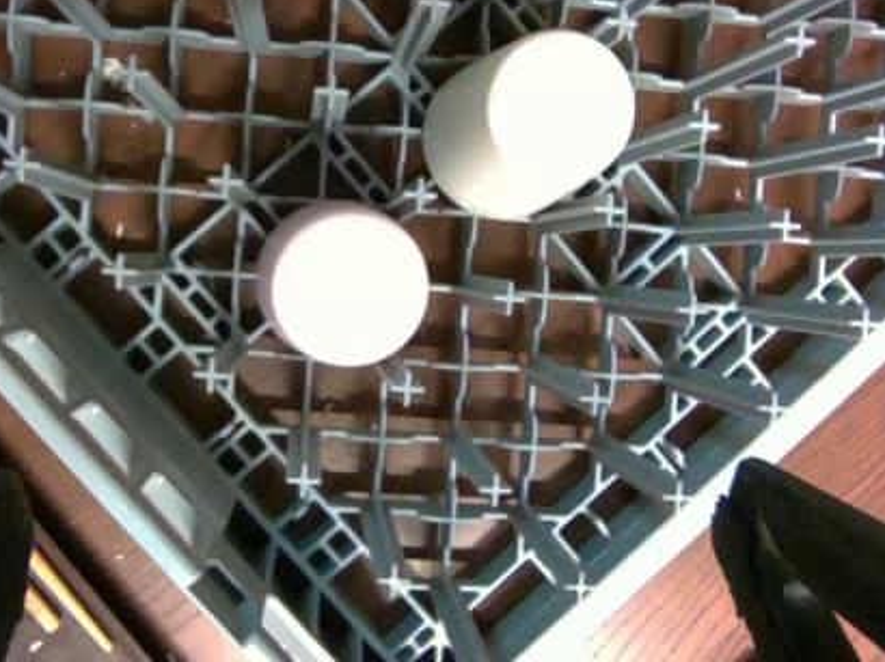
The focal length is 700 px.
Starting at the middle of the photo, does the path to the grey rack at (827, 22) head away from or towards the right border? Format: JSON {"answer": "towards"}
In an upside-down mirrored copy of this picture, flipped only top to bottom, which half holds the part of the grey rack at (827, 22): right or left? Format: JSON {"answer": "right"}
